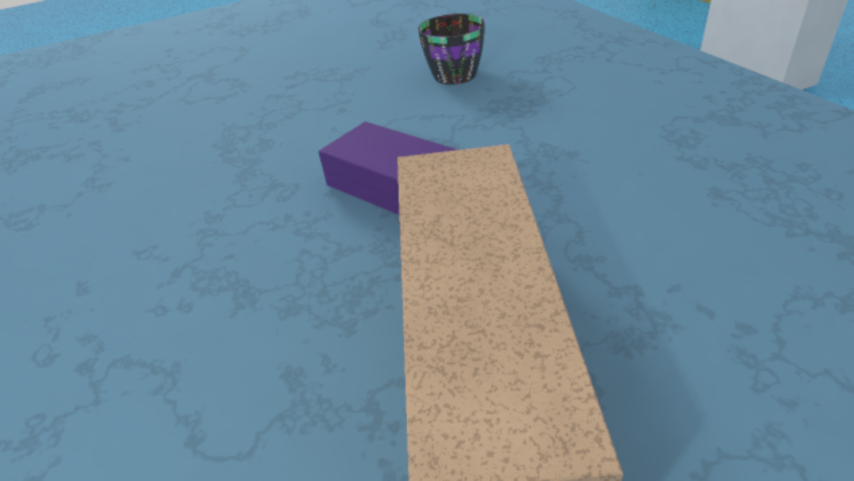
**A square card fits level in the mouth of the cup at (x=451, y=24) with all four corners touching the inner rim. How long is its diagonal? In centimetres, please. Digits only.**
7

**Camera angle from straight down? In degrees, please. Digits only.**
51

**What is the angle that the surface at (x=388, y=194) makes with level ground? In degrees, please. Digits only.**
90

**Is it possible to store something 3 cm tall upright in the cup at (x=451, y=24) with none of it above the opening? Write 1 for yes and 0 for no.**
1

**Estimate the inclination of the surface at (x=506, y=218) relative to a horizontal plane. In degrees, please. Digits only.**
0

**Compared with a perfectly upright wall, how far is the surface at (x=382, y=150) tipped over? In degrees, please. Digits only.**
90

